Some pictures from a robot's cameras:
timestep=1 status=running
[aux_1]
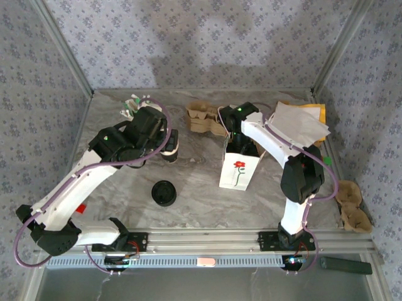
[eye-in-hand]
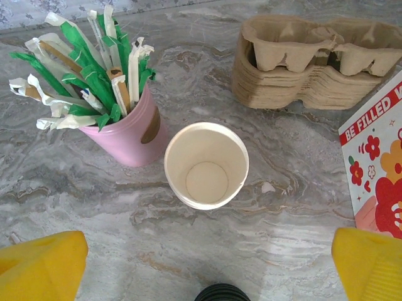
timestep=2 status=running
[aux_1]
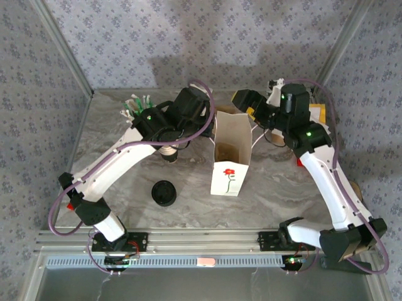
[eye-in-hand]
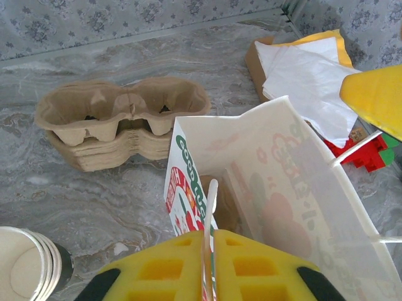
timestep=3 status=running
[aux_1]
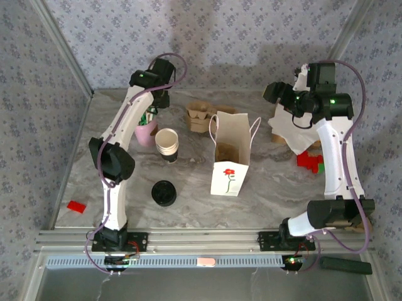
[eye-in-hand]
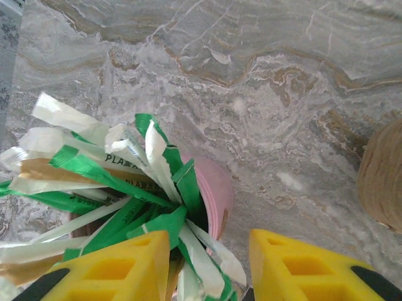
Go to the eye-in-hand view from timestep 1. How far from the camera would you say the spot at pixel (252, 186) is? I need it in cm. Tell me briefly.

40.1 cm from the camera.

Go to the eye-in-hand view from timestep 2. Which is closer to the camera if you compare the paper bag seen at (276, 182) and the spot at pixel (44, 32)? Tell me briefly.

Pretty sure it's the paper bag seen at (276, 182).

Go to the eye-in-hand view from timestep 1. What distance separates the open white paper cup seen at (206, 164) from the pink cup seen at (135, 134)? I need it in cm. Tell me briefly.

They're about 10.9 cm apart.

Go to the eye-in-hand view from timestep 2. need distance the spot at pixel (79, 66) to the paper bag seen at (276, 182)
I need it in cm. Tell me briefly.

~46.2 cm

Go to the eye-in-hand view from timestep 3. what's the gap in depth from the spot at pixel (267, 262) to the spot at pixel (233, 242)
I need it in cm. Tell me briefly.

I'd say 23.4 cm.

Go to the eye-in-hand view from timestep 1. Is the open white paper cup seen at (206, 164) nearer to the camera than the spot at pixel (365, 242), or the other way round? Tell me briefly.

It's the spot at pixel (365, 242).

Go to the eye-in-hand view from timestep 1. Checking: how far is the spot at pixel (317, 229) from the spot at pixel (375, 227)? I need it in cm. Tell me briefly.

~7.6 cm

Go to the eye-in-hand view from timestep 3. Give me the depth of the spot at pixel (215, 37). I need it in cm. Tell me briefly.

32.7 cm, roughly.

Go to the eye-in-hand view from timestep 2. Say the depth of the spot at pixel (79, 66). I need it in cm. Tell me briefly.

50.9 cm or so.

